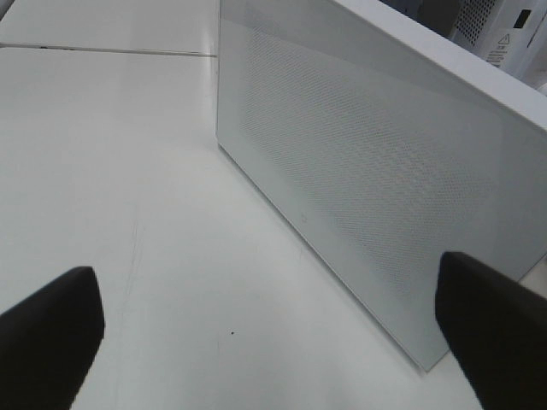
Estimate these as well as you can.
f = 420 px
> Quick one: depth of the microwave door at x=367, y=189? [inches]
12.3
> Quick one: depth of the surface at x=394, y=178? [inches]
11.1
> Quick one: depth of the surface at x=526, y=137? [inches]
7.7
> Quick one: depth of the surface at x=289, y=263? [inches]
16.8
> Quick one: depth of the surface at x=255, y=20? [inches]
13.7
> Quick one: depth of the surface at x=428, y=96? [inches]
9.1
